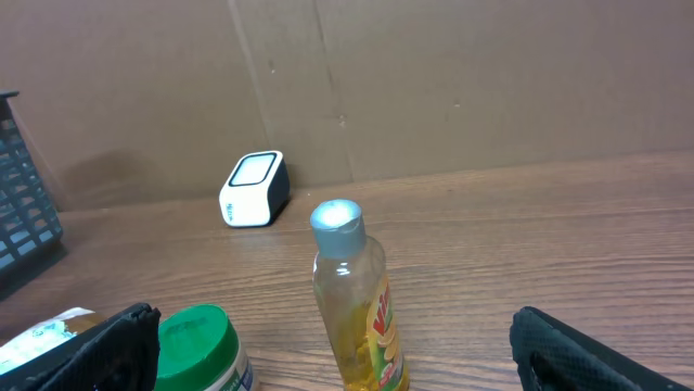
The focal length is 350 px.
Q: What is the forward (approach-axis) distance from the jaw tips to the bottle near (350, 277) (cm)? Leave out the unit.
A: 9.9
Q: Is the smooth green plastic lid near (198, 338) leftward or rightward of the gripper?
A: left
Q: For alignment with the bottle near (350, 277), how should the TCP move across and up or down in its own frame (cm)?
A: right: 0.4; down: 6.2
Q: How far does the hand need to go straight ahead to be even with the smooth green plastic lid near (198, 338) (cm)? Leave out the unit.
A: 11.4
